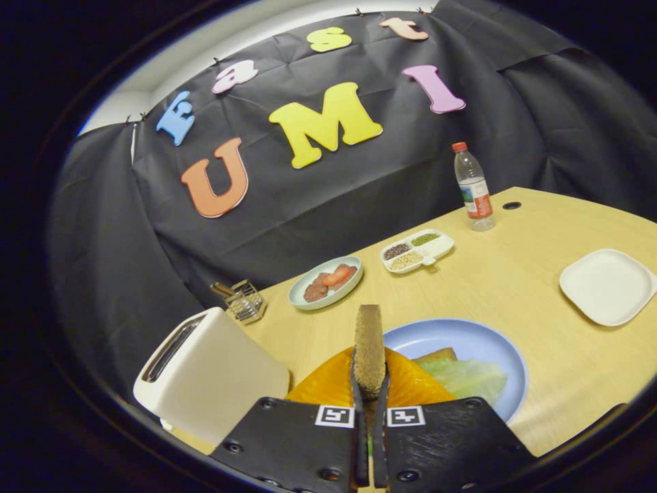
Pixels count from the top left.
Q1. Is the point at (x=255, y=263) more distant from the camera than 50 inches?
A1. no

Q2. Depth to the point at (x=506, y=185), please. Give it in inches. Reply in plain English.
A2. Measured from the camera, the point at (x=506, y=185) is 25.6 inches away.

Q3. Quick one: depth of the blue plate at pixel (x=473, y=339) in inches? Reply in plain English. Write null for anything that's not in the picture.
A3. The picture puts the blue plate at pixel (x=473, y=339) at a depth of 6.9 inches.

